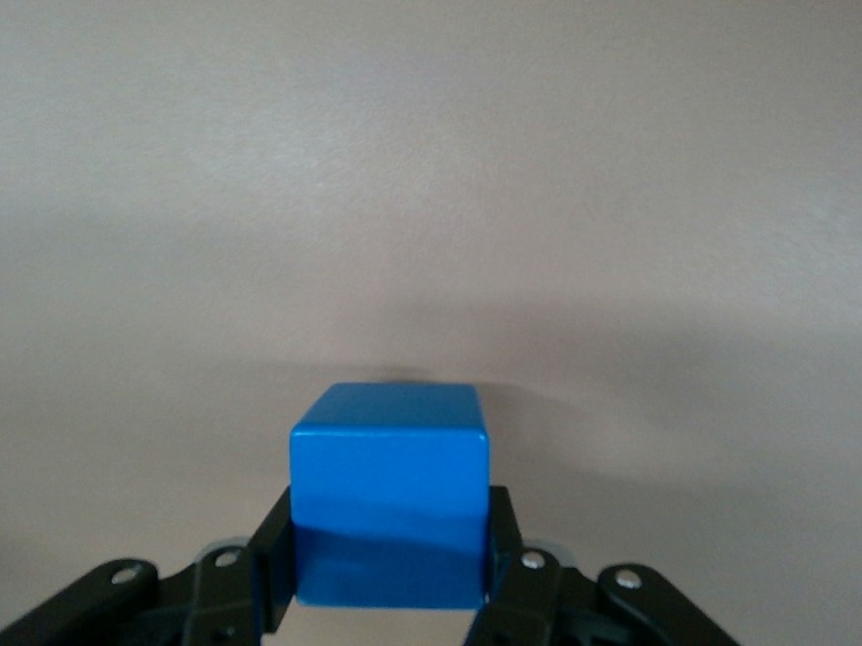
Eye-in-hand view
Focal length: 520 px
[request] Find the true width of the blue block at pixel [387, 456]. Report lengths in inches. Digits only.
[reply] 1.9
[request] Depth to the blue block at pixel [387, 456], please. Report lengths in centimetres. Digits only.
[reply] 12.8
